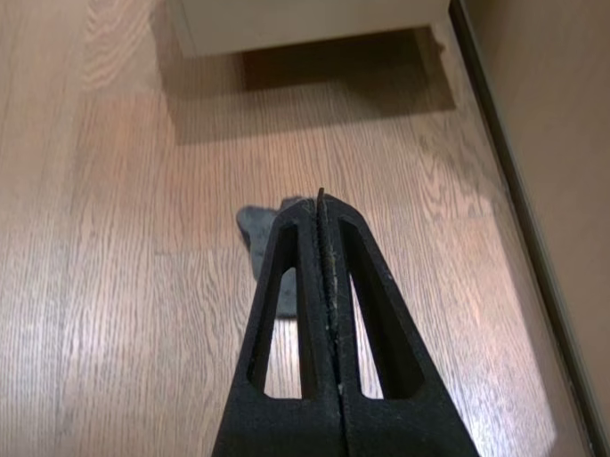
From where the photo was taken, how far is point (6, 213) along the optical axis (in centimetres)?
83.1

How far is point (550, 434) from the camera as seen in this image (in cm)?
66.6

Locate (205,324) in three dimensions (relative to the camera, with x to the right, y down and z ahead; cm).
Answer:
(-13.4, 12.3, 74.2)

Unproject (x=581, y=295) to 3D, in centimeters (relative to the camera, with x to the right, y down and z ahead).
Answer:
(30.3, 7.3, 64.9)

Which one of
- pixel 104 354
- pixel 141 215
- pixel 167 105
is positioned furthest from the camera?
pixel 167 105

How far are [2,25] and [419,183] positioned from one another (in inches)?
31.50

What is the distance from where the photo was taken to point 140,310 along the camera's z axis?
2.469 feet

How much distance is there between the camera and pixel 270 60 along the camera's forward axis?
946 mm

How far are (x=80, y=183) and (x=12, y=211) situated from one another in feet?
0.354

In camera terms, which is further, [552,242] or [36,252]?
[36,252]

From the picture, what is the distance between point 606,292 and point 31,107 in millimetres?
867

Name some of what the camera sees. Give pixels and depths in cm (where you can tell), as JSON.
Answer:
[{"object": "cloth", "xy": [260, 230]}, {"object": "floor", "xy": [55, 319], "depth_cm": 75.2}]

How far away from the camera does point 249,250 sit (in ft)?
2.547

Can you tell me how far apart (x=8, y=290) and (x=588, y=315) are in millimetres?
736

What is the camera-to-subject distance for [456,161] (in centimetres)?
84.1

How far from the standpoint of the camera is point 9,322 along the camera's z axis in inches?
29.62

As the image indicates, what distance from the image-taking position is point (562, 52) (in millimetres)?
628

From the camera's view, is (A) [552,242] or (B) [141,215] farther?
(B) [141,215]
